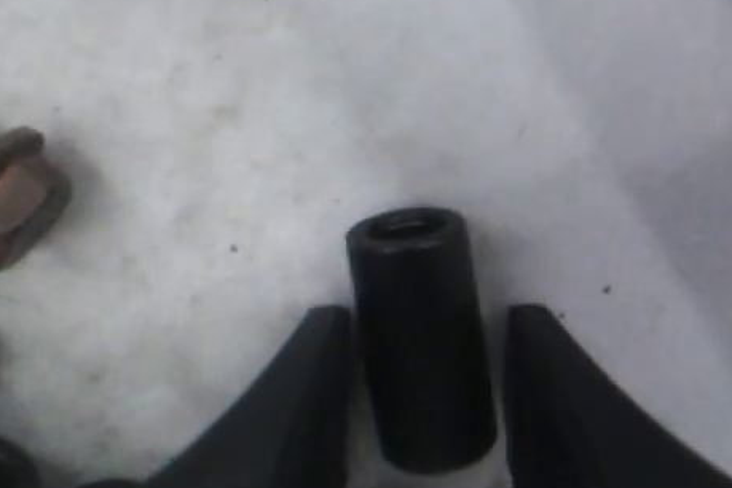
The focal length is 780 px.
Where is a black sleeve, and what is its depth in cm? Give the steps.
Location: (415, 294)
Edge pixels: (403, 210), (440, 470)
Apparent size = √((440 - 403)² + (470 - 210)²) = 263 px
True size ≈ 3.7 cm
Depth = focal length × true size / apparent size = 780 × 3.7 / 263 = 11.0 cm
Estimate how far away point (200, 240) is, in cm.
11.5
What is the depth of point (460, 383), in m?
0.109
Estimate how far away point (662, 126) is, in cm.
12.0
